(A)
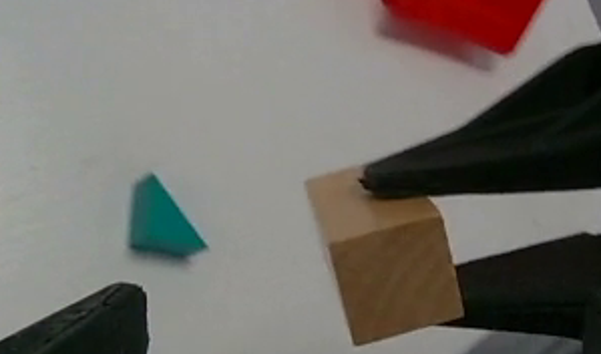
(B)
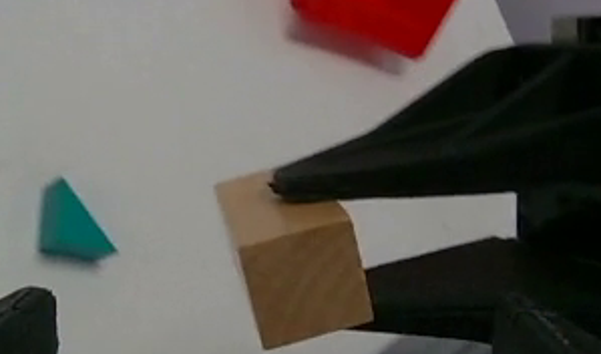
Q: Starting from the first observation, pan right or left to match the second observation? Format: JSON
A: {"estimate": "right"}
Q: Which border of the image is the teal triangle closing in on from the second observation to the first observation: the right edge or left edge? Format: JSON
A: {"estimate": "right edge"}
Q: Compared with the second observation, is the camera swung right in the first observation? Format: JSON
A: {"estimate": "no"}
